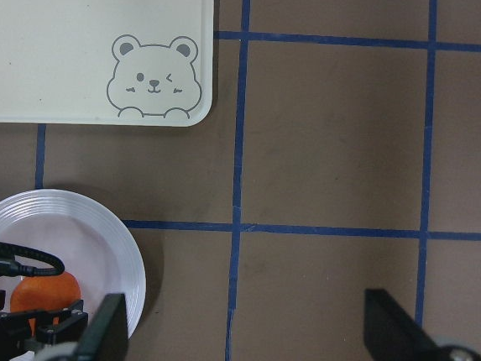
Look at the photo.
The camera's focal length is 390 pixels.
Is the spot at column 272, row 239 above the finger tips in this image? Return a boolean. True
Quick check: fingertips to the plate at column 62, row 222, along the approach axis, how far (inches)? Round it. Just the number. 12
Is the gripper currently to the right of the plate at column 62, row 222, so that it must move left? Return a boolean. True
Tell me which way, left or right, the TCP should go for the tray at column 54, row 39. left
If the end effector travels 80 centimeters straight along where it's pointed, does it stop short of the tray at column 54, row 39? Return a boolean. False
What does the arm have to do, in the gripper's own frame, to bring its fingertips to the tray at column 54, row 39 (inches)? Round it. left by 8, up by 7, forward by 13
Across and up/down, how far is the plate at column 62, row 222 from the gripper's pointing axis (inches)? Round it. left by 8, down by 2
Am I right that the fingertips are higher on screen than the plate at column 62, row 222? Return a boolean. False
